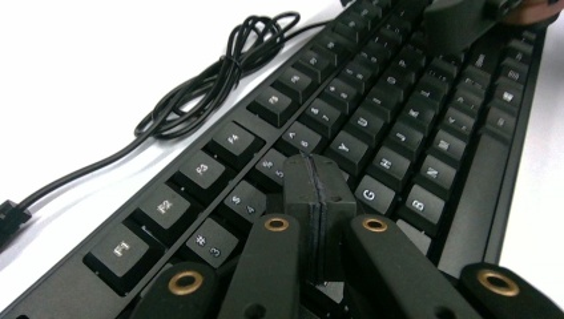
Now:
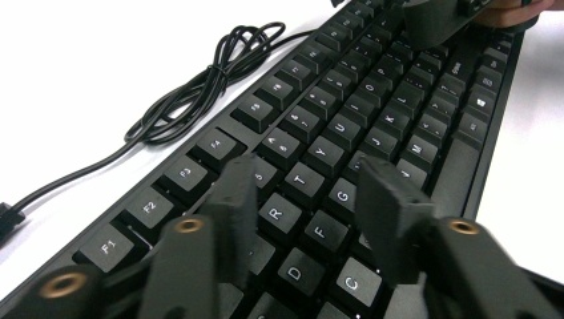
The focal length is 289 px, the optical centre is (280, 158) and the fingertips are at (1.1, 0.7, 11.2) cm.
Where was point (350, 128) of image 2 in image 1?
[373, 122]
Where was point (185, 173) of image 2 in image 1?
[202, 169]
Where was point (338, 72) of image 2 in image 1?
[358, 64]
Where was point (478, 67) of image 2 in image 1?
[503, 59]
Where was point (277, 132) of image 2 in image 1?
[297, 126]
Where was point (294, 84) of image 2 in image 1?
[313, 76]
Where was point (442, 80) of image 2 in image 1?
[466, 72]
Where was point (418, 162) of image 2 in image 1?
[446, 159]
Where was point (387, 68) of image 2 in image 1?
[409, 60]
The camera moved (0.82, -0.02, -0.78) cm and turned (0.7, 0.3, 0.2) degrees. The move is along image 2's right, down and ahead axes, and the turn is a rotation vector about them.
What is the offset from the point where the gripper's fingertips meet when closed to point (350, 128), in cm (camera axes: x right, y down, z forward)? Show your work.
Same point in image 1: (373, 122)
Lens distortion: small
With the camera's turn undone = (373, 122) rotated by (-0.7, -0.3, -0.2) degrees = (371, 125)
Disparity in x = 371 - 350 = 21 px
Pixels from centre = 371 - 280 = 91 px
Depth = (focal length * move right - pixels from centre * move ahead) / disparity = (289 * 0.82 - 91 * (-0.78)) / 21 = (236.98 - (-70.98)) / 21 = 307.96 / 21 = 14.7 cm
Right of the camera = (x - centre x) * depth / focal length = (350 - 280) * 14.7 / 289 = 3.6 cm
Down from the camera = (y - centre y) * depth / focal length = (128 - 158) * 14.7 / 289 = -1.5 cm
Offset = (right, down, depth) - fingertips = (3.6, -1.5, 14.7) - (1.1, 0.7, 11.2) = (2.5, -2.2, 3.5) cm
Would the fingertips close on that exact spot? no
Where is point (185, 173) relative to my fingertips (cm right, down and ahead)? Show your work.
Same point in image 1: (202, 169)
Lens distortion: small
With the camera's turn undone = (202, 169) rotated by (-0.7, -0.3, -0.2) degrees = (200, 173)
Disparity in x = 200 - 185 = 15 px
Pixels from centre = 200 - 280 = -80 px
Depth = (focal length * move right - pixels from centre * move ahead) / disparity = (289 * 0.82 - (-80) * (-0.78)) / 15 = (236.98 - 62.4) / 15 = 174.58 / 15 = 11.6 cm
Right of the camera = (x - centre x) * depth / focal length = (185 - 280) * 11.6 / 289 = -3.8 cm
Down from the camera = (y - centre y) * depth / focal length = (173 - 158) * 11.6 / 289 = 0.6 cm
Offset = (right, down, depth) - fingertips = (-3.8, 0.6, 11.6) - (1.1, 0.7, 11.2) = (-4.9, -0.1, 0.4) cm
Would the fingertips close on that exact spot? maybe
